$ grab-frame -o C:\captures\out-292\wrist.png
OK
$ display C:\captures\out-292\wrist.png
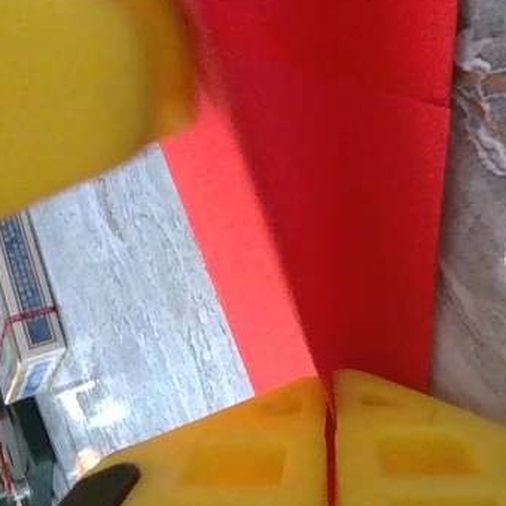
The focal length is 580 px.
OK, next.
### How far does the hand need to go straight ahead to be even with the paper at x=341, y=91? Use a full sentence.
Depth-wise, along the approach, the paper at x=341, y=91 lies in front of the fingers by 0.7 cm.

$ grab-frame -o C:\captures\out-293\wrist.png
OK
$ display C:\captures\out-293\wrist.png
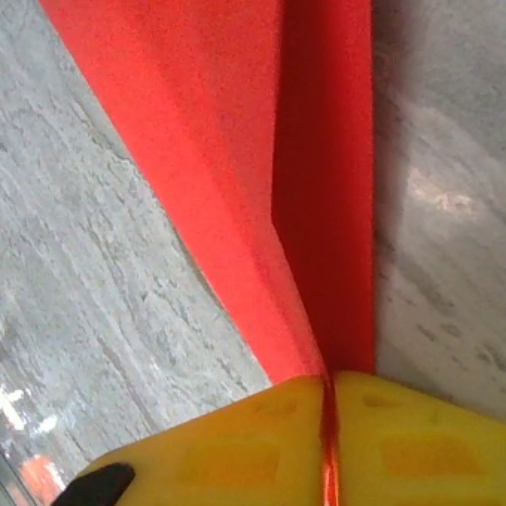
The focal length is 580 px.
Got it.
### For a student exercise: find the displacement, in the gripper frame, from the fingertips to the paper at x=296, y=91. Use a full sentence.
To touch the paper at x=296, y=91, the robot must shift its gripper 0.5 cm to the left, 4.9 cm up and 0.6 cm forward.

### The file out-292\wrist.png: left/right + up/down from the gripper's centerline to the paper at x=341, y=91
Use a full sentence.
In the wrist camera view, aligning the jaws with the paper at x=341, y=91 takes a move of 0.1 cm to the right and 4.9 cm up.

